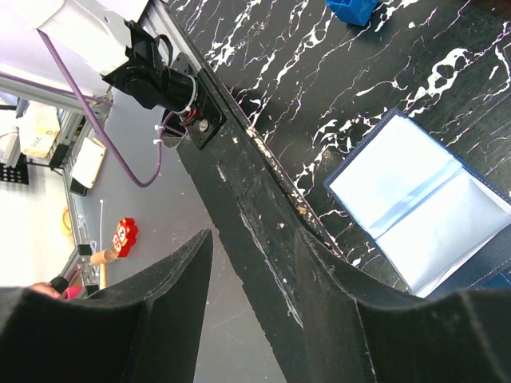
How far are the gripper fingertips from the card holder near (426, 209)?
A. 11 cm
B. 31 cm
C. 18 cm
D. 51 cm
C

